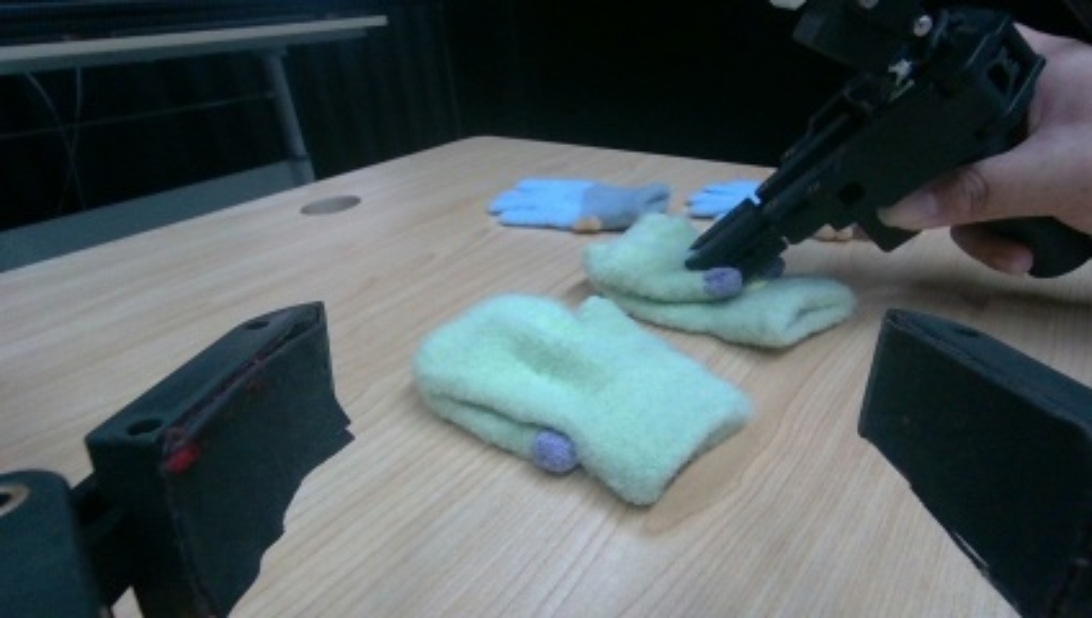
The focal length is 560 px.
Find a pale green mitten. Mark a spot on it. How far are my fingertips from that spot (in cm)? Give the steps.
Where the fingertips would meet: pixel (593, 346), depth: about 11.4 cm
Pale green mitten: pixel (544, 374), depth: about 20.2 cm
Ahead = object depth - fingertip depth = 20.2 - 11.4 = 8.8 cm
Right of the fingertips: about -1.0 cm
Down from the fingertips: about 1.6 cm
Straight-line distance = sqrt(ahead^2 + right^2 + down^2) = sqrt(8.8^2 + (-1.0)^2 + 1.6^2) = 9.0 cm
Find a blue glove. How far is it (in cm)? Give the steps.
Location: (567, 204)
Opposite edges: (493, 201), (665, 209)
Apparent size = sqrt((665 - 493)^2 + (209 - 201)^2) = 172 px
Real size: about 12.8 cm
Depth = focal length * real size / apparent size = 560 * 12.8 / 172 = 41.7 cm
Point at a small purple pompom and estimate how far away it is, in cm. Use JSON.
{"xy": [555, 449], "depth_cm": 17.6}
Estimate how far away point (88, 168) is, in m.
1.468
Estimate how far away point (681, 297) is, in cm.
25.4
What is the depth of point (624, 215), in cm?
35.5
